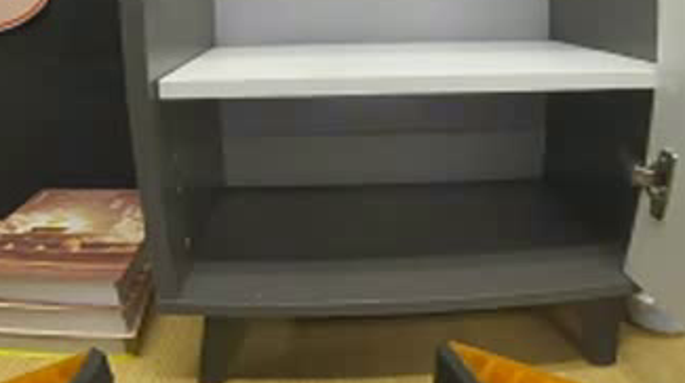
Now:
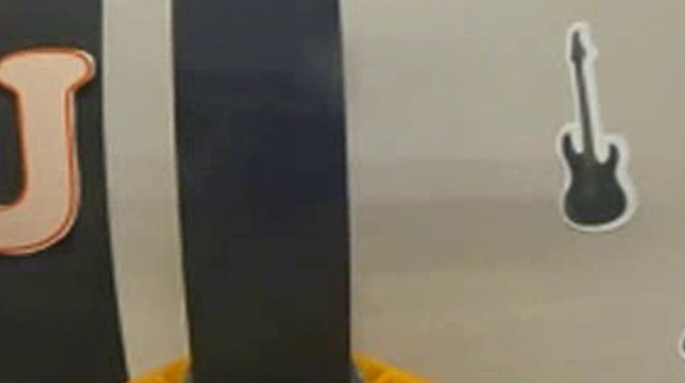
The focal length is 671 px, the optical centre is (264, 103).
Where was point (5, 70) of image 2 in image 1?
out of view
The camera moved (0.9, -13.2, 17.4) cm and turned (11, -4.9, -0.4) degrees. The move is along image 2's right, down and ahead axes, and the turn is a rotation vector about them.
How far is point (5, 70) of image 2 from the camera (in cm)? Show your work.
Match in image 1: out of view, so can't triangulate
Depth ≈ 76.3 cm
